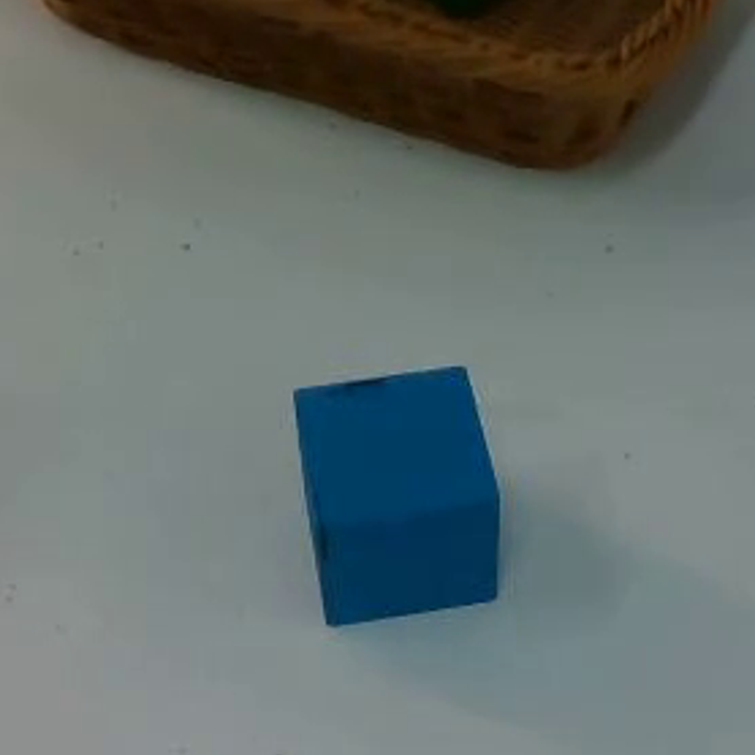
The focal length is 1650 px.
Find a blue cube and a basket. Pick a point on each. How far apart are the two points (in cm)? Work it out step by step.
Blue cube: pixel (397, 495), depth ≈ 43.5 cm
Basket: pixel (365, 58), depth ≈ 57.4 cm
Gap across the image ≈ 14.7 cm
Depth gap = 57.4 − 43.5 = 13.9 cm
Total distance = √(gap across the image² + depth gap²) = √(14.7² + 13.9²) = 20.2 cm
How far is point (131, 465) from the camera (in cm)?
51.0
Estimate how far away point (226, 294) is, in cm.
55.8
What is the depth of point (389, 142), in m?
0.605
